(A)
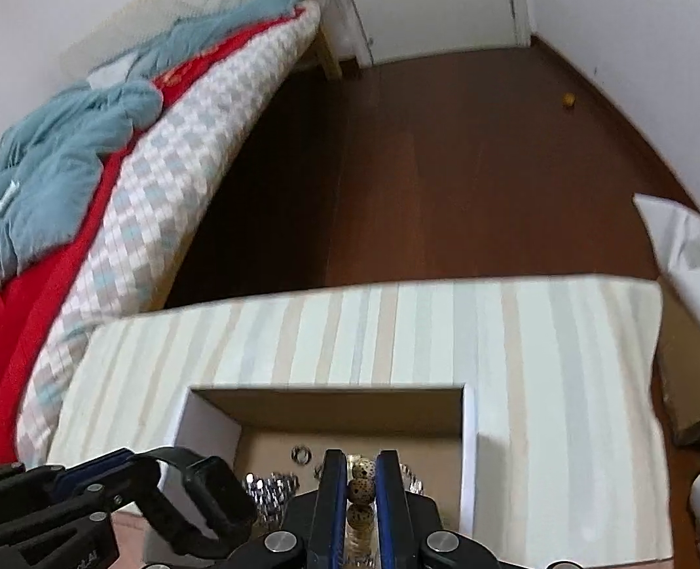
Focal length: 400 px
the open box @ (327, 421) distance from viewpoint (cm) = 25.3
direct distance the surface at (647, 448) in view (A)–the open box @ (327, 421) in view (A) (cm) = 22.1
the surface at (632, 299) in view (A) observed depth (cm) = 28.2
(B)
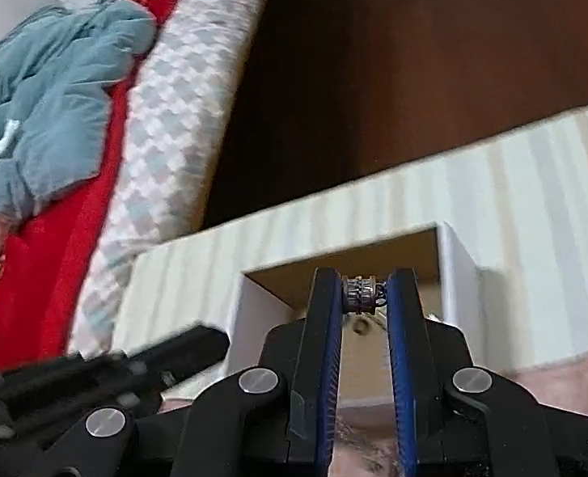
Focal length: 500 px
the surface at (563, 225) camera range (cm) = 34.1
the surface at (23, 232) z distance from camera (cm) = 86.6
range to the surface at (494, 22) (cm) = 118.0
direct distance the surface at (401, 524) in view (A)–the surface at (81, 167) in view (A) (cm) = 78.4
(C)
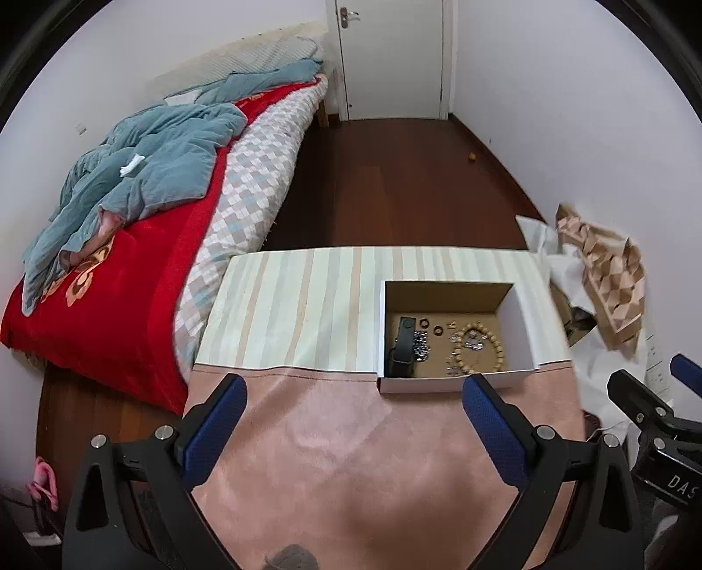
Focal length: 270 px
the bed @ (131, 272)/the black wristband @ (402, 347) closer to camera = black wristband
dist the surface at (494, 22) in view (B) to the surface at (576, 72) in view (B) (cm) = 33.8
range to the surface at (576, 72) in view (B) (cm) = 94.1
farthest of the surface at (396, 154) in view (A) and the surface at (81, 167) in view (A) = surface at (396, 154) in view (A)
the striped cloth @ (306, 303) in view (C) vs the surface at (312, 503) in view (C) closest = surface at (312, 503) in view (C)
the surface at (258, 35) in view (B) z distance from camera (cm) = 193.4
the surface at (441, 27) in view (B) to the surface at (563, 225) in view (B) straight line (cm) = 114.9
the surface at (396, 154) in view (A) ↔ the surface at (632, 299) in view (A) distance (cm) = 112.9
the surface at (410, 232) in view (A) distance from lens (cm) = 105.0
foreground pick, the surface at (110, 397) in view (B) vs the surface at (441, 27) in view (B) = surface at (110, 397) in view (B)
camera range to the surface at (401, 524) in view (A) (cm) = 7.5
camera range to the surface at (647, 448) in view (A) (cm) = 19.7
